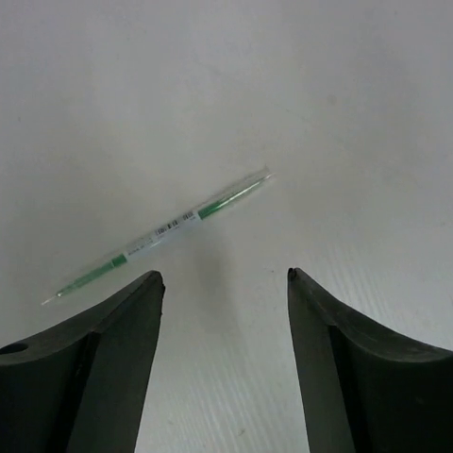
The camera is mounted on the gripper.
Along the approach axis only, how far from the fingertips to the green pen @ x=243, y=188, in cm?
8.3
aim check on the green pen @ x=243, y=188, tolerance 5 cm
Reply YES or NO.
YES.
